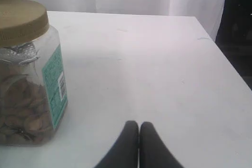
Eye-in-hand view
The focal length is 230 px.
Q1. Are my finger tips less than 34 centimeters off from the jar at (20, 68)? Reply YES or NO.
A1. YES

